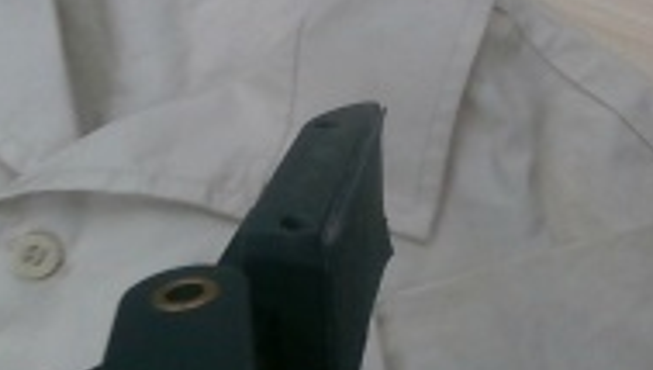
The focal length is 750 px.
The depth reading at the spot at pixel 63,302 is 20 cm.
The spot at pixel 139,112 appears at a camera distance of 20 cm.
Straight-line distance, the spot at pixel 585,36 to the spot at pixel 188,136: 11 cm.
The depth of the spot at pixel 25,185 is 20 cm.
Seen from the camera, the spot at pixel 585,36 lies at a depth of 20 cm.
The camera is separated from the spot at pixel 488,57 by 20 cm.
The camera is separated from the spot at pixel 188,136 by 20 cm.
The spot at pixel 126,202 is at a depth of 21 cm.
